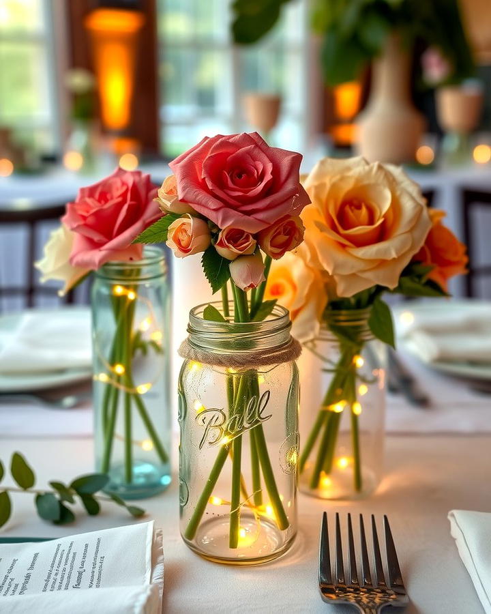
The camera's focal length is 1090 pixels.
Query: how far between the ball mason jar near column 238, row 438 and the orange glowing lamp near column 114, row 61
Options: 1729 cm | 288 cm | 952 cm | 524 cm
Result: 288 cm
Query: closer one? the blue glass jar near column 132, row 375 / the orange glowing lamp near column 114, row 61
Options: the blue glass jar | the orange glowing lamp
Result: the blue glass jar
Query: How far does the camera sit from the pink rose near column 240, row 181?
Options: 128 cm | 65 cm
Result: 65 cm
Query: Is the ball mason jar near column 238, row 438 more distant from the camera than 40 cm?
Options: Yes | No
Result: Yes
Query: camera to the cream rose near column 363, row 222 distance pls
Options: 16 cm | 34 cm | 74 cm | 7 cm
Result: 74 cm
